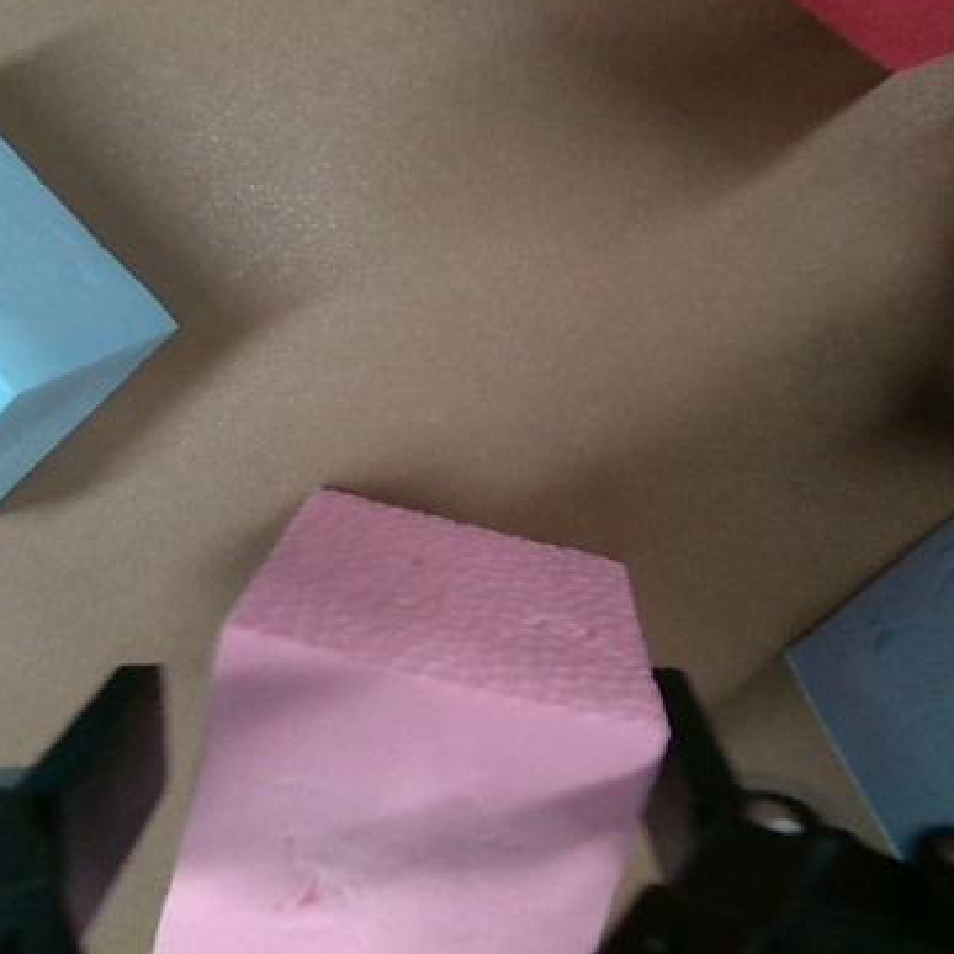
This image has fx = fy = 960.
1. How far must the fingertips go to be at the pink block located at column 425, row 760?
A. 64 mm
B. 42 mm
B
